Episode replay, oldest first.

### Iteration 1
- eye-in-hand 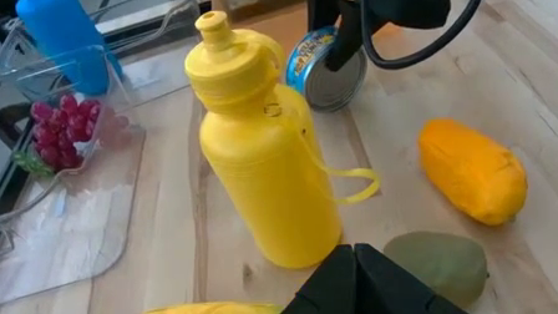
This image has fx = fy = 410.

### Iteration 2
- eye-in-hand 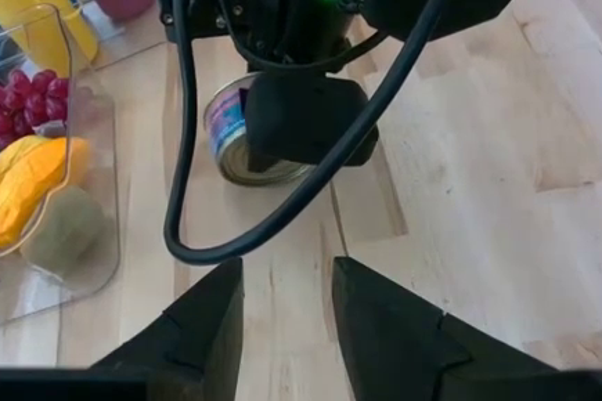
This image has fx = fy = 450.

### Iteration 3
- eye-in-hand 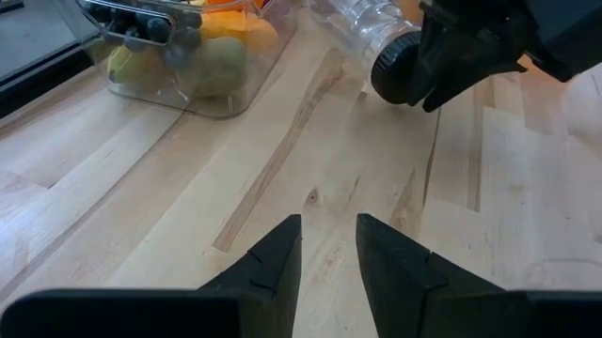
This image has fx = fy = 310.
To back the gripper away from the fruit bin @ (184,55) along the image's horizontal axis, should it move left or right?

Right

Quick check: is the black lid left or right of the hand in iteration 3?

Right

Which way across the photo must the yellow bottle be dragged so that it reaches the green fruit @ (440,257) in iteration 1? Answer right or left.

Right

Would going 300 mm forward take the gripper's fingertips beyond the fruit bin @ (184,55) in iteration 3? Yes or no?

Yes

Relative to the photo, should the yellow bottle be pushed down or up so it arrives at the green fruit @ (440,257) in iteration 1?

Down

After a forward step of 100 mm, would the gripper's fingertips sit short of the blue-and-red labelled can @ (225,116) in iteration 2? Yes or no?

Yes

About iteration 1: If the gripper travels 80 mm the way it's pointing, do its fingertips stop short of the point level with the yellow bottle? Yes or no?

Yes

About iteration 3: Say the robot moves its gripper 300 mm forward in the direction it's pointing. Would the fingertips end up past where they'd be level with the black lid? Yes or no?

Yes

